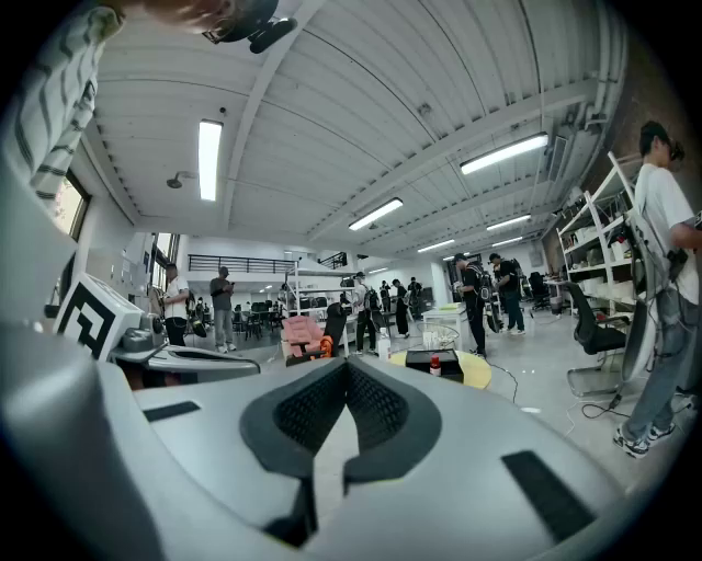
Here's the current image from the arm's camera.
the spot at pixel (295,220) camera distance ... 3.36 meters.
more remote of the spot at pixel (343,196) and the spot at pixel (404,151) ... The spot at pixel (343,196).
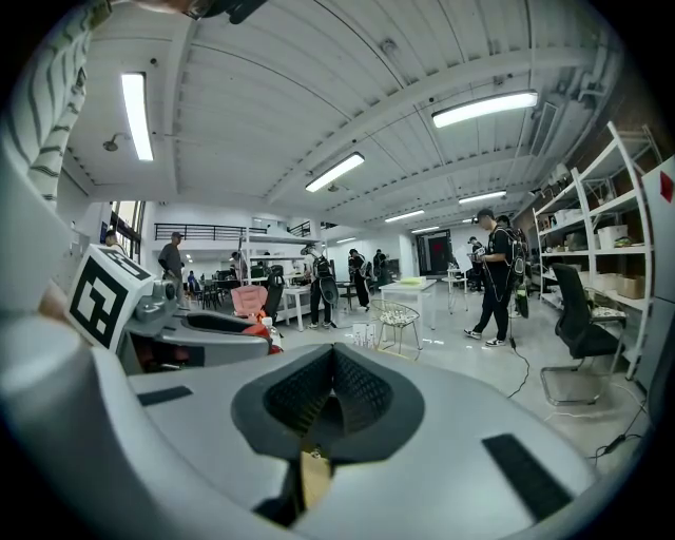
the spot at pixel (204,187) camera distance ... 2.43 meters.
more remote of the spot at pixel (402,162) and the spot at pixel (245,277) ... The spot at pixel (245,277).
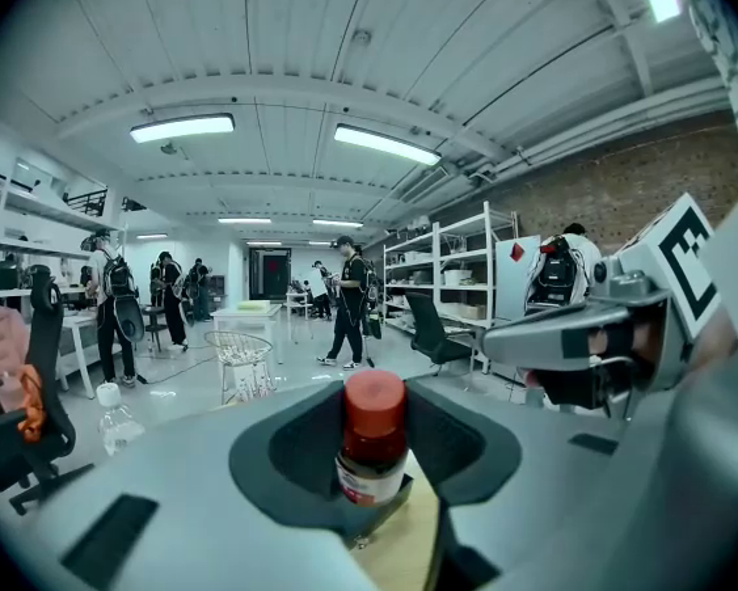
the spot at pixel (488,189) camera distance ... 2.54 meters.
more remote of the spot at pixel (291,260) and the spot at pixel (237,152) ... The spot at pixel (291,260).
